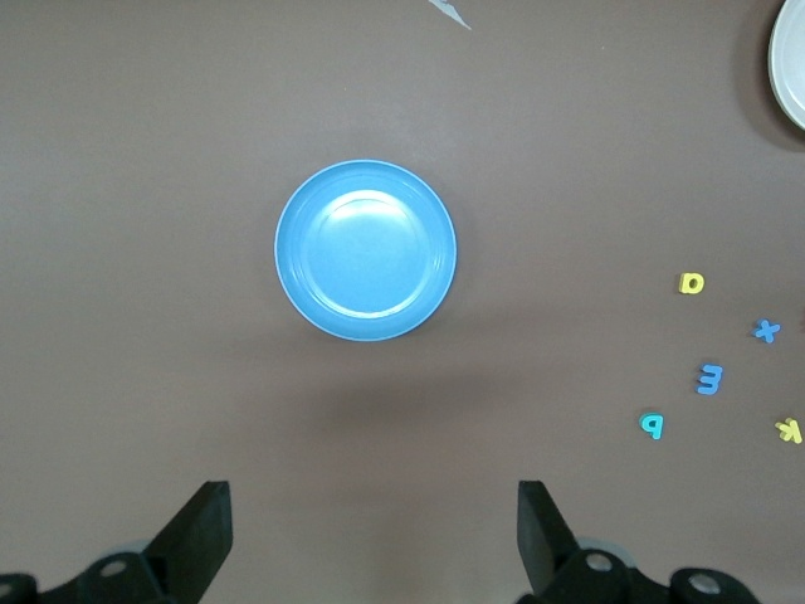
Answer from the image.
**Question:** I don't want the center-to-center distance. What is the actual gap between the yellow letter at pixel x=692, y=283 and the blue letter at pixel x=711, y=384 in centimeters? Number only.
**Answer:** 9.1

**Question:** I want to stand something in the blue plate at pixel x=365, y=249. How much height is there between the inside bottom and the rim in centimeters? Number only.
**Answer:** 1.6

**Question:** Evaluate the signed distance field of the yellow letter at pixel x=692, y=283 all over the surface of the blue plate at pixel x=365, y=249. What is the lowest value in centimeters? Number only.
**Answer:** 26.6

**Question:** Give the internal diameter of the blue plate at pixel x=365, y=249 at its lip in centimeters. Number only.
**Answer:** 18.6

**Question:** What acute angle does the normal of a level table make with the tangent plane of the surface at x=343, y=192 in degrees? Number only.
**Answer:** 83

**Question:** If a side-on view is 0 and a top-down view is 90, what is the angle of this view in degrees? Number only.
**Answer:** 81

